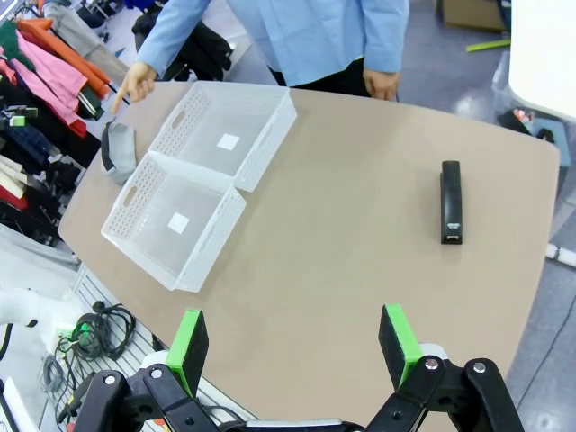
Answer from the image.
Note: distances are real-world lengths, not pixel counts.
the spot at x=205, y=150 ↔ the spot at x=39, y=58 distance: 148 centimetres
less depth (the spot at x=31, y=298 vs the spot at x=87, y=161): The spot at x=31, y=298
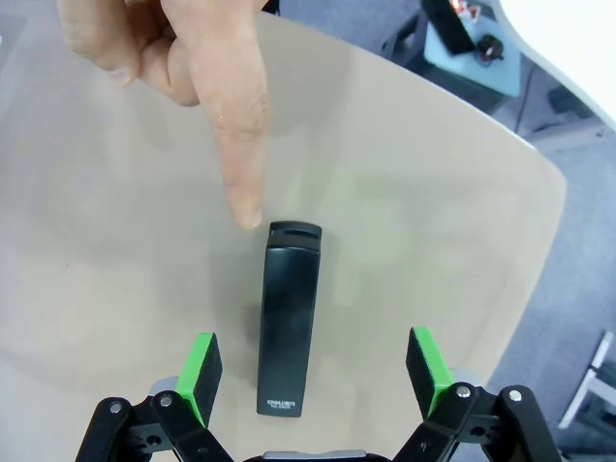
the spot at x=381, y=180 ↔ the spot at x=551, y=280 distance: 131 centimetres
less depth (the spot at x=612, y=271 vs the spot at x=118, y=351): The spot at x=118, y=351
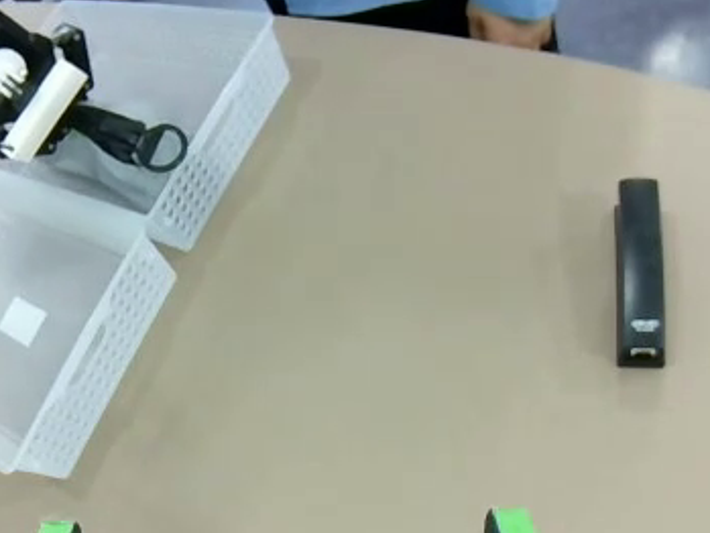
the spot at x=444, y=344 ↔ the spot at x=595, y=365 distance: 10 centimetres
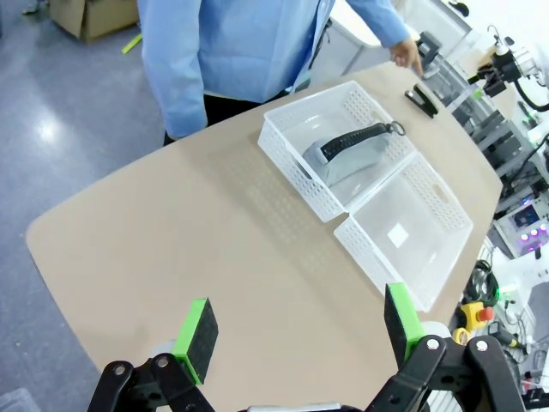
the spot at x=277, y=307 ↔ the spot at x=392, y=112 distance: 63 centimetres
